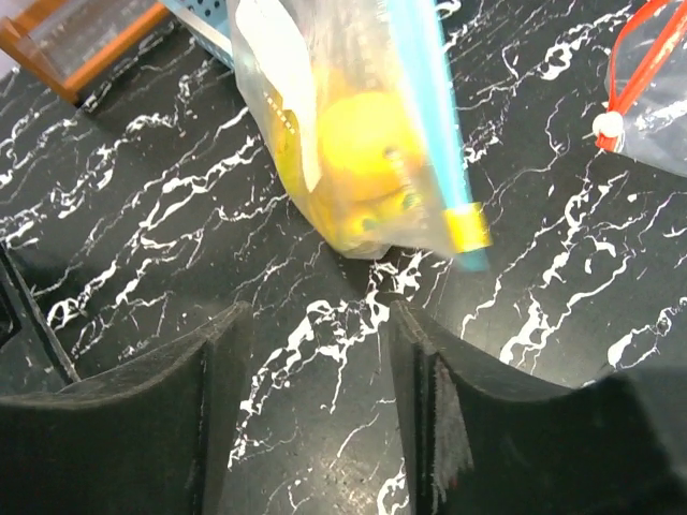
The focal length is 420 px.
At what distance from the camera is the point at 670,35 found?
0.818 ft

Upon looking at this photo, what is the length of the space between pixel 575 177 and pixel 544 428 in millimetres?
353

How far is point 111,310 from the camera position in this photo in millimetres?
407

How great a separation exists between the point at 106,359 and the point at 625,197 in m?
0.469

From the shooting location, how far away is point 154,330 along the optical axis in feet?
1.274

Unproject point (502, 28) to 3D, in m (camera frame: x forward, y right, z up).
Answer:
(0.411, 0.156, 0.229)

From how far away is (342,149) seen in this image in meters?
0.215

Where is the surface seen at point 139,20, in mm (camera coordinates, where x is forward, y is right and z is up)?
(508, -250, 293)

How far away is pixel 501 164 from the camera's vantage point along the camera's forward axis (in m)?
0.364

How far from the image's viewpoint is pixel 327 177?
0.236 m

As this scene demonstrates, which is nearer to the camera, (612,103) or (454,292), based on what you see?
(612,103)

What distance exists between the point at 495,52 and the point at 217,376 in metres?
0.416

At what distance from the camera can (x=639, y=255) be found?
314 millimetres

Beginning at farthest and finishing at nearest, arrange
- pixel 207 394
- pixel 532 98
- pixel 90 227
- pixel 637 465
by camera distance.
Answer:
1. pixel 90 227
2. pixel 532 98
3. pixel 207 394
4. pixel 637 465

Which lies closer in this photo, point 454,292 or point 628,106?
point 628,106

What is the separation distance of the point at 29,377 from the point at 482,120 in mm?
494

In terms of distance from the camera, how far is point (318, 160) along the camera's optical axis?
0.242 m

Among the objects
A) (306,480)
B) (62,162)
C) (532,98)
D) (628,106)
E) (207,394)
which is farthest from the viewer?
(62,162)

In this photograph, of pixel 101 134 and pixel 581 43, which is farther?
pixel 101 134

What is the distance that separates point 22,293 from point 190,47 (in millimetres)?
336

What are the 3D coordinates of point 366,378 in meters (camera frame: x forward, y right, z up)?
(0.331, 0.017, -0.092)

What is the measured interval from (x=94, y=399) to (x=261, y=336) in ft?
1.002

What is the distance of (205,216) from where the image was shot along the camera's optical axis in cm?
41.7
